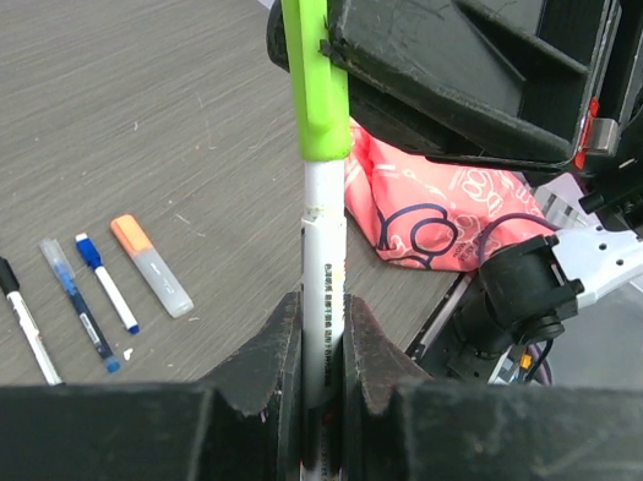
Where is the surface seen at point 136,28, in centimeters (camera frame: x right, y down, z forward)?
(-24.8, -28.3, 64.6)

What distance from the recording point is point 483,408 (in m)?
0.03

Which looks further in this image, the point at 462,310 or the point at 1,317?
the point at 462,310

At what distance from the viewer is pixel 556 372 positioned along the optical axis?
0.54 meters

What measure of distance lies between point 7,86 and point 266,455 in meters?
0.61

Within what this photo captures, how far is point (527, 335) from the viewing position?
1.402ft

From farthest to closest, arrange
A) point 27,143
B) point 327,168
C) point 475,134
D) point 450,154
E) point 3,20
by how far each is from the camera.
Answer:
point 3,20 → point 27,143 → point 450,154 → point 475,134 → point 327,168

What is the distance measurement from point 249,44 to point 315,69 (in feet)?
2.19

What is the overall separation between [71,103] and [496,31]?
550mm

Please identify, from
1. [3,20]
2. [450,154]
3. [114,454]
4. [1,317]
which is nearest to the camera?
[114,454]

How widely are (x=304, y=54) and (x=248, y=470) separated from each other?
0.237 ft

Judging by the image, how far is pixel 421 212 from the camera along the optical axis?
528mm

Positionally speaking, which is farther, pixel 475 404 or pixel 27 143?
pixel 27 143

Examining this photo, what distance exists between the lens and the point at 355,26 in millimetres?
87

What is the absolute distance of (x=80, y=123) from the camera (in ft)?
1.75

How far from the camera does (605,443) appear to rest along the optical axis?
0.03m

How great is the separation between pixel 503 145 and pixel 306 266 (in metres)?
0.06

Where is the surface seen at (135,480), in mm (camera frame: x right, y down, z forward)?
(-12, 16, 31)

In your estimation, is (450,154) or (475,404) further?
(450,154)

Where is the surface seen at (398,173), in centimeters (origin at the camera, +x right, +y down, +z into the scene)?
(8.8, -7.6, 54.8)

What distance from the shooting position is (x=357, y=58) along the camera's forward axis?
0.09m

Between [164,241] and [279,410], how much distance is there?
43.6 centimetres

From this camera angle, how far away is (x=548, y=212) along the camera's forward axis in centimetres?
69.9
